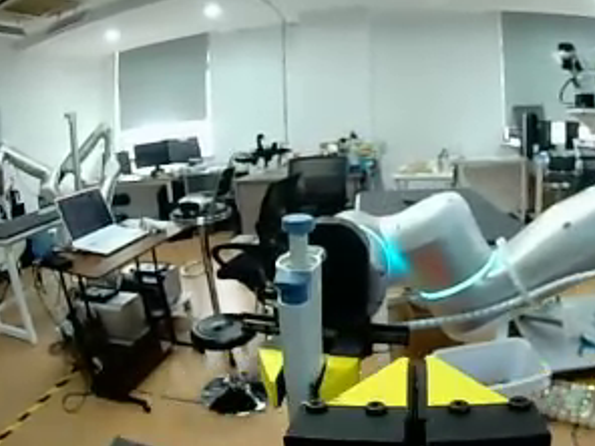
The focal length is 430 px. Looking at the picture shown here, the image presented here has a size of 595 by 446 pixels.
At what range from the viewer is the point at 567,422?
1.34 meters

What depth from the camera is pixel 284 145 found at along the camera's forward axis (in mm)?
5112

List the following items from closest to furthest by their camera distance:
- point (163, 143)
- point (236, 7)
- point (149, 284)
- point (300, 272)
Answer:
point (300, 272) → point (149, 284) → point (236, 7) → point (163, 143)

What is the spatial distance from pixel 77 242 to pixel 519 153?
4580 millimetres

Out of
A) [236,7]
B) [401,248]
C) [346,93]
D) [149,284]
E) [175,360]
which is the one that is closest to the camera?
[401,248]

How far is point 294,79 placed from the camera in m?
4.88

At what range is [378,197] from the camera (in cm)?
242.0

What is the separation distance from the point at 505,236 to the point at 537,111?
368.6 cm

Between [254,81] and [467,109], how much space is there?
8.720 feet

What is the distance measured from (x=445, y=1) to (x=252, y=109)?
8.766 feet

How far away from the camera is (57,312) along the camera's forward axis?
9.979 ft

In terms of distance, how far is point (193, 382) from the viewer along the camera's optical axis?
209.1cm

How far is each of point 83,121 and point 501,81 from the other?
560.5 cm

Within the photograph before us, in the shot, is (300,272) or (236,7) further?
(236,7)

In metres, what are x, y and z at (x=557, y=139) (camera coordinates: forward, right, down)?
(4.265, 3.016, -0.987)

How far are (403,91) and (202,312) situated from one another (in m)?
3.34

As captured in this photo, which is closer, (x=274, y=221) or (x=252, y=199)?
(x=274, y=221)

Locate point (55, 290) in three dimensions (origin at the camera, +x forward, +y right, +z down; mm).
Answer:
(3518, -2325, 631)

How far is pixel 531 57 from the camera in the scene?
166.61 inches

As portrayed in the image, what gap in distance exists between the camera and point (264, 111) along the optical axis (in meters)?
5.23

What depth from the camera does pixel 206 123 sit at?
558.5 centimetres

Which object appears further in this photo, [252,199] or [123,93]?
[123,93]

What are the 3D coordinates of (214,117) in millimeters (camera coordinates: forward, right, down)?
(5466, -1145, -1351)
